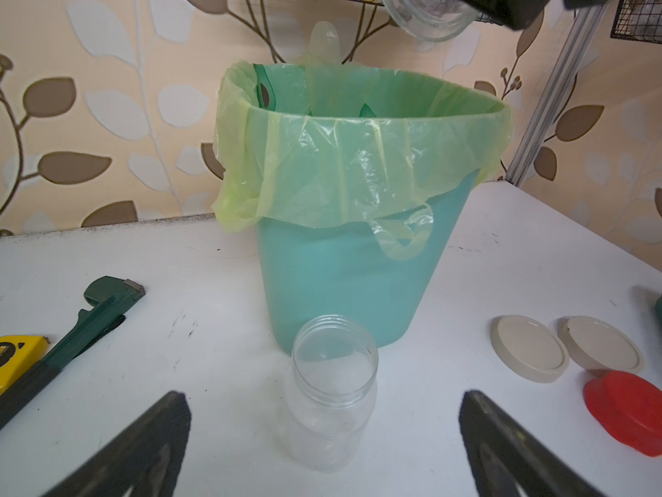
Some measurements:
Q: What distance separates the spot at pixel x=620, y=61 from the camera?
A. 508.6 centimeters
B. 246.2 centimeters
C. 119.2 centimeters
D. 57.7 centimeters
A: D
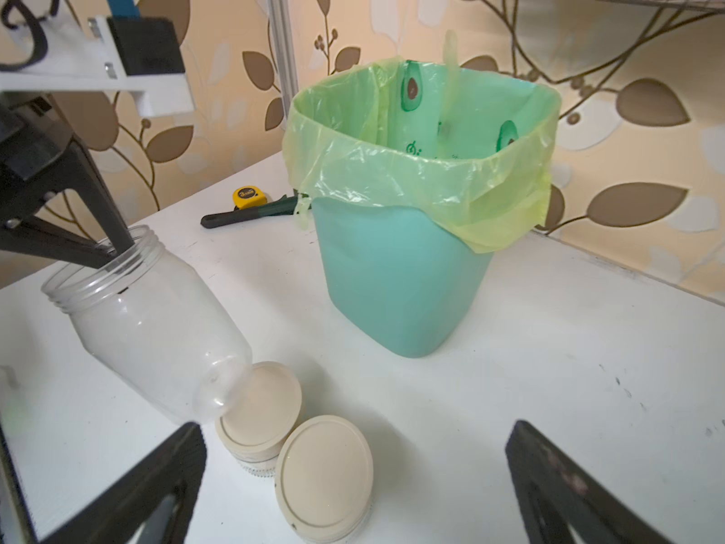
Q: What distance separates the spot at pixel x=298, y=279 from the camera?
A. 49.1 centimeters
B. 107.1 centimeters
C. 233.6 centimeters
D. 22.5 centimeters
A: A
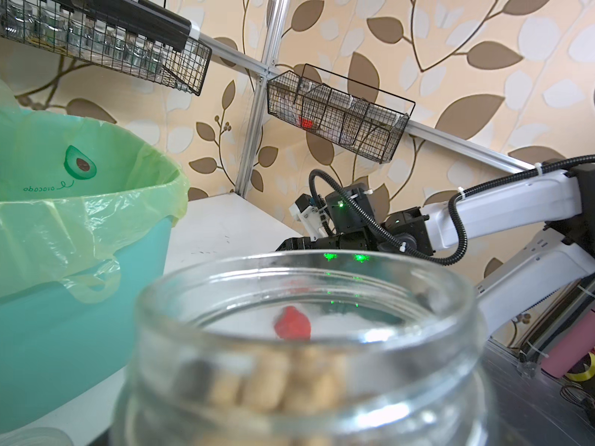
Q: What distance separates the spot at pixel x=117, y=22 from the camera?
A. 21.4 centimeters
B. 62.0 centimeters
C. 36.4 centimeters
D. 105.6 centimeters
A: C
